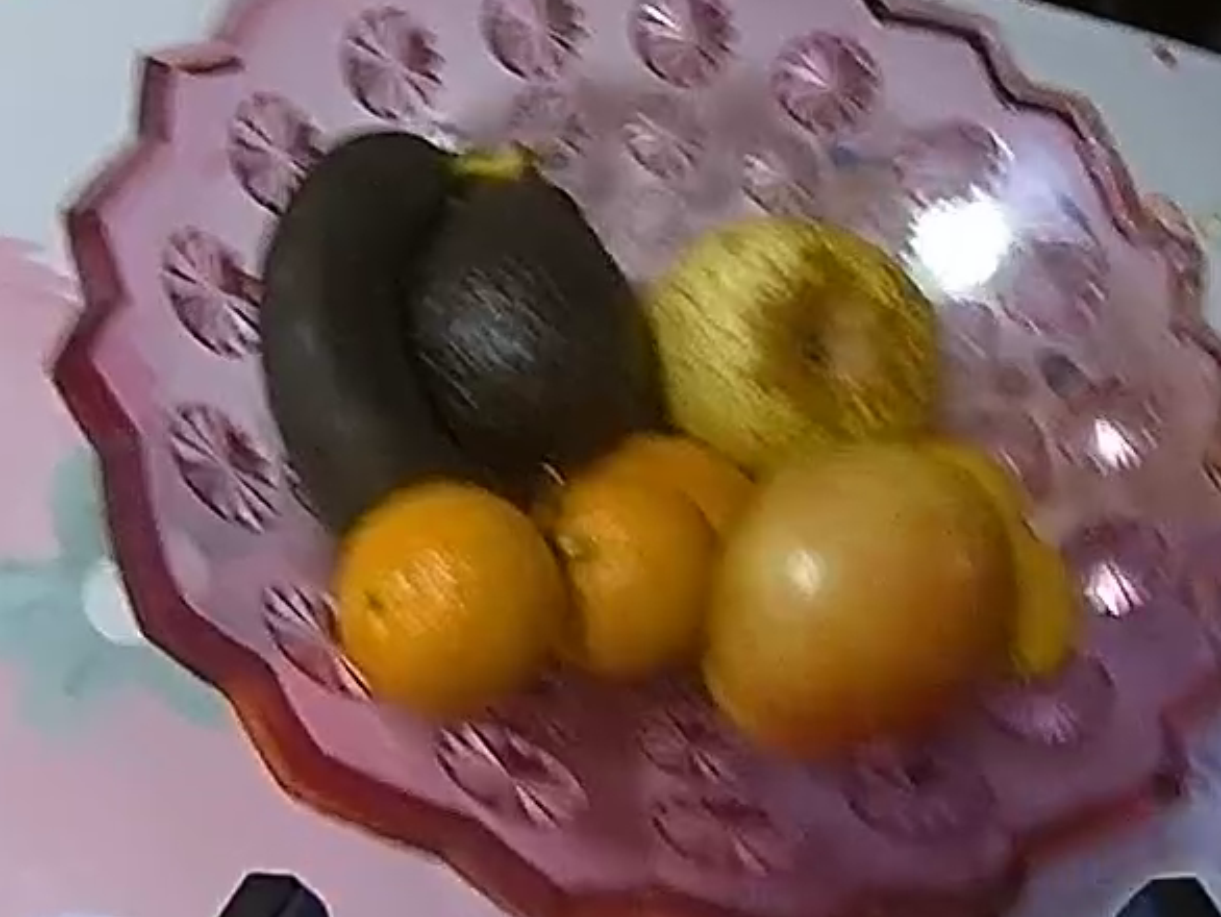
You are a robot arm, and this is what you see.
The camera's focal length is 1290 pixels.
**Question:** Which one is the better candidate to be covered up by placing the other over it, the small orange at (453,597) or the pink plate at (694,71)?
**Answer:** the small orange

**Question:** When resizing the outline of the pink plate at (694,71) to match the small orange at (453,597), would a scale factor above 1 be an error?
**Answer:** yes

